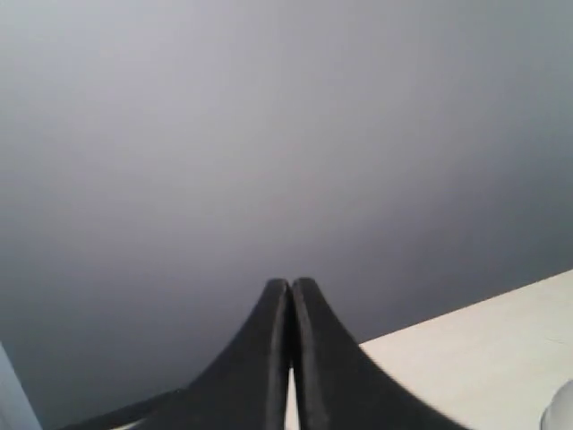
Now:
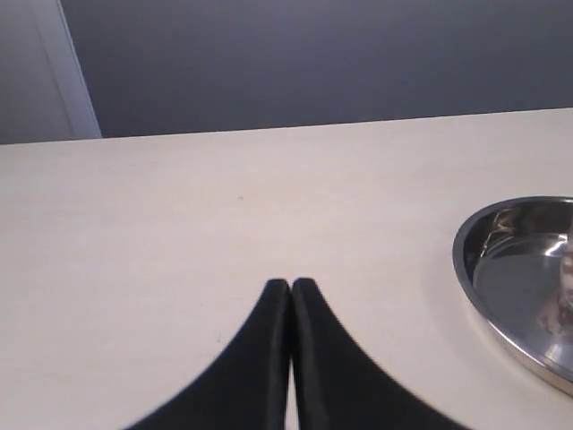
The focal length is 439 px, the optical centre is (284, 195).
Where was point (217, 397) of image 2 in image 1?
on the gripper
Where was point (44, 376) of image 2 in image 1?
out of view
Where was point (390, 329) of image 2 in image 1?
out of view
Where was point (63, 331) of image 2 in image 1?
out of view
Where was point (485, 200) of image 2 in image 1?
out of view
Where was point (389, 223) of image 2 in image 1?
out of view
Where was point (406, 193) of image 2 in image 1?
out of view
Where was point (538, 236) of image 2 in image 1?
out of view
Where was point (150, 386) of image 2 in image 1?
out of view
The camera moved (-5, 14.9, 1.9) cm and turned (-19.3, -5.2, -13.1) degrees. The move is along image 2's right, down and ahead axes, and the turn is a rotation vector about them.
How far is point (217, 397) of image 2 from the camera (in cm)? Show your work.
In image 1: it moves with the camera, so can't triangulate
Estimated depth ≈ 6.7 cm
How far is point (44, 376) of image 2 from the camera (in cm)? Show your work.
In image 1: out of view, so can't triangulate
Estimated depth ≈ 33.4 cm
